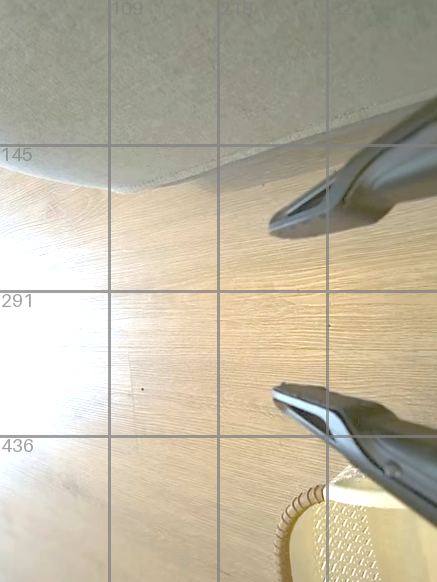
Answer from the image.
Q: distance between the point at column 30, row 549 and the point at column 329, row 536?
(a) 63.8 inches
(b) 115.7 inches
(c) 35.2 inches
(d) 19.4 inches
(c) 35.2 inches
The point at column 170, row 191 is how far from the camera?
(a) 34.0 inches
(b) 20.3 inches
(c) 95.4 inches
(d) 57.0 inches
(b) 20.3 inches
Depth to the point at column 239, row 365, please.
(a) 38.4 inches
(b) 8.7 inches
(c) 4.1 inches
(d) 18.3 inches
(d) 18.3 inches
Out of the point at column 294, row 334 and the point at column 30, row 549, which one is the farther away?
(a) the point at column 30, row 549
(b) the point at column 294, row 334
(a) the point at column 30, row 549
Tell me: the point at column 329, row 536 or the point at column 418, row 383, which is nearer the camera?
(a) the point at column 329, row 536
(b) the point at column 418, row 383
(a) the point at column 329, row 536
